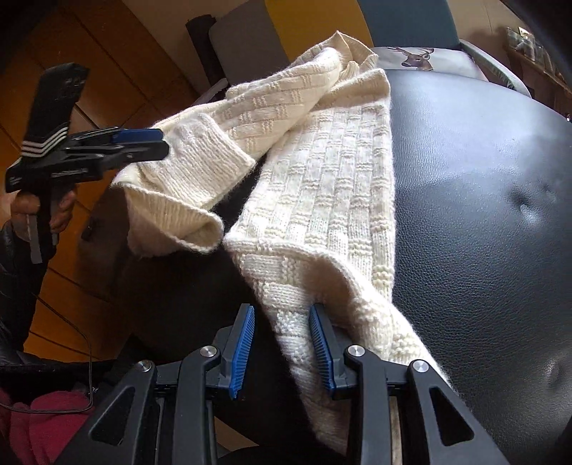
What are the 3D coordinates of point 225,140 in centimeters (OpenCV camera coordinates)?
(-5.3, -9.9, 18.1)

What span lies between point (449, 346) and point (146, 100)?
5.506ft

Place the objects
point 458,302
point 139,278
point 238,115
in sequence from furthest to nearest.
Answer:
point 139,278, point 238,115, point 458,302

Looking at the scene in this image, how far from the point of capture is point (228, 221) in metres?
0.207

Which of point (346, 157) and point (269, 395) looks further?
point (346, 157)

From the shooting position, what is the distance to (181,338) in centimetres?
17.0

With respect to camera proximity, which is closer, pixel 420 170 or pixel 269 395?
pixel 269 395

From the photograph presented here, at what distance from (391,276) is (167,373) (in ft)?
0.418

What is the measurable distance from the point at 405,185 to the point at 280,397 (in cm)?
18.4

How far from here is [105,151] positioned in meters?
0.131

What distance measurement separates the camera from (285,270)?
0.124m

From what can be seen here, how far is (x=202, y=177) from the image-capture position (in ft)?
0.606

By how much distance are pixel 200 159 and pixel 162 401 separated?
18.8 centimetres

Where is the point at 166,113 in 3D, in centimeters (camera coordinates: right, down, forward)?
(-79.4, -92.5, 114.5)

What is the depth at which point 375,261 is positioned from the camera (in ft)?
0.411

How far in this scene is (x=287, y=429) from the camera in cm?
10.5

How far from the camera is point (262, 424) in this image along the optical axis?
112 mm

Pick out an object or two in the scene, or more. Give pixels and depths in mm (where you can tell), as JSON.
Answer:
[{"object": "cream knitted sweater", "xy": [322, 172], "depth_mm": 176}, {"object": "deer-print cushion", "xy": [415, 57]}]
